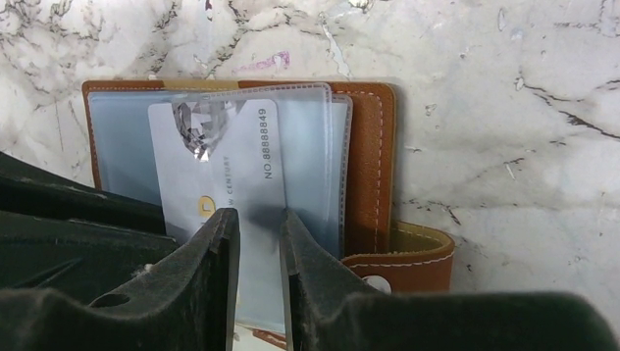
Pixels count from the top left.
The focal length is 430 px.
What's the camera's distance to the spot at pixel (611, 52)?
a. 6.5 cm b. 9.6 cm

b. 9.6 cm

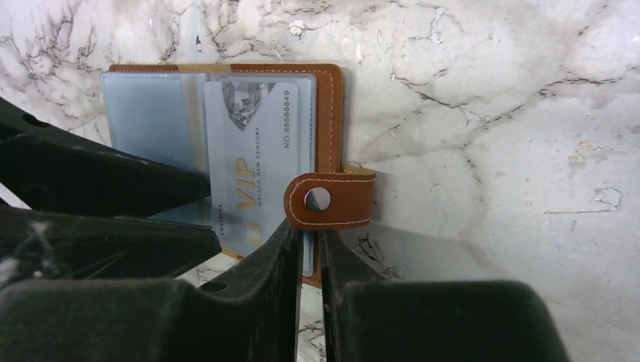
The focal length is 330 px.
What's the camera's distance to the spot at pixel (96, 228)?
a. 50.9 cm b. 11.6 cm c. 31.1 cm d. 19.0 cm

b. 11.6 cm

